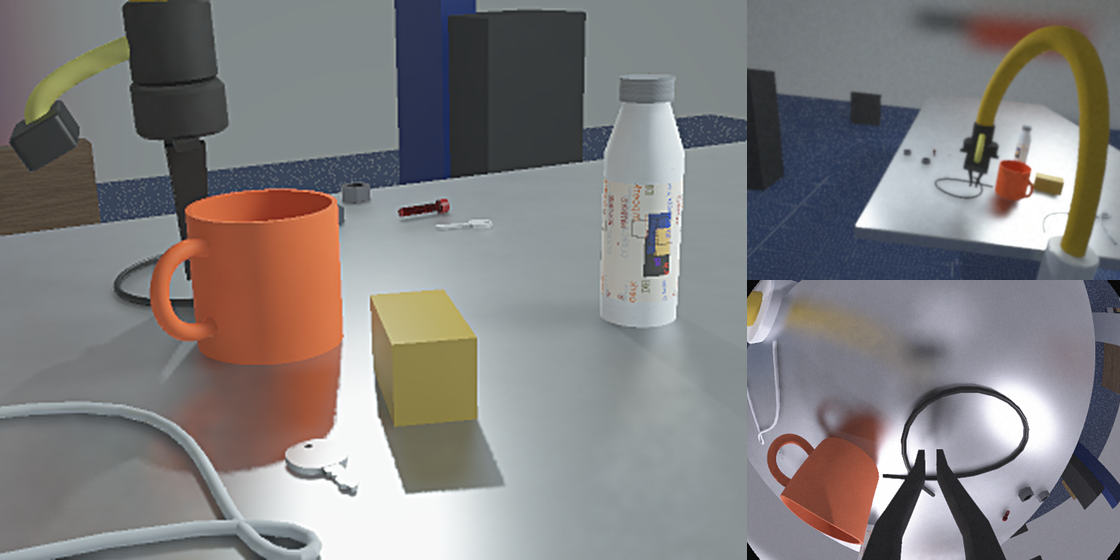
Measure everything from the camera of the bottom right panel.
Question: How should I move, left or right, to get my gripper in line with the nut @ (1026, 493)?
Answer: right

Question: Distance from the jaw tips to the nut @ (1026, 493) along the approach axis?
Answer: 12 millimeters

